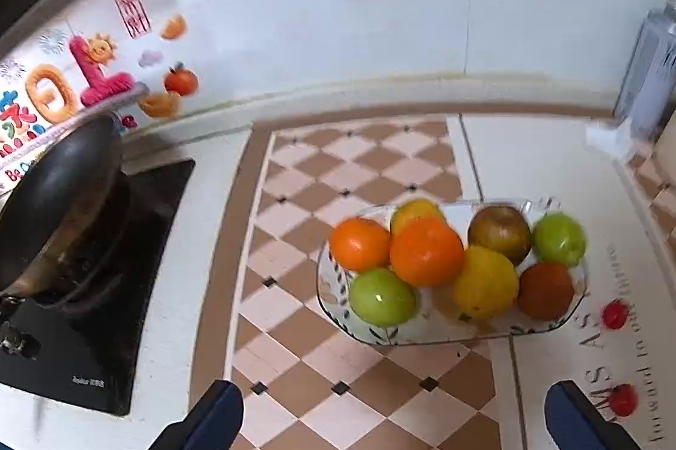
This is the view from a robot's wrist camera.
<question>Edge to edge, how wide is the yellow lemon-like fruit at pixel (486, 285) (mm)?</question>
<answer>~55 millimeters</answer>
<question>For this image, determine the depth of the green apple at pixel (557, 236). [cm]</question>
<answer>~32.7 centimeters</answer>
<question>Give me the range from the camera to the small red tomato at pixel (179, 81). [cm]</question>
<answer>~45.6 centimeters</answer>
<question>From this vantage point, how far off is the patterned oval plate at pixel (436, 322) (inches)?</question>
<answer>~13.8 inches</answer>
